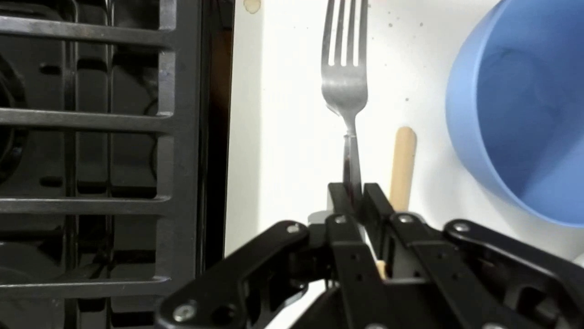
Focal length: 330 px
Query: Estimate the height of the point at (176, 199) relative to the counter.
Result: 3.6cm.
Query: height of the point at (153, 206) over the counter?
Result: 3.6cm.
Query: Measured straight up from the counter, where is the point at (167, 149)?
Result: 3.4cm.
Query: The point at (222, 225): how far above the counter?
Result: 0.0cm.
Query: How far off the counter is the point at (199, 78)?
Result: 3.4cm.
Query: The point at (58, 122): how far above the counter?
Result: 3.8cm.
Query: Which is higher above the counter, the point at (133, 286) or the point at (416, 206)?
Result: The point at (133, 286).
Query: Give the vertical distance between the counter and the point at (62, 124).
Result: 3.8cm.
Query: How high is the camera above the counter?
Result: 24.8cm.
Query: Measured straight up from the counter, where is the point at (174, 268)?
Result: 3.6cm.
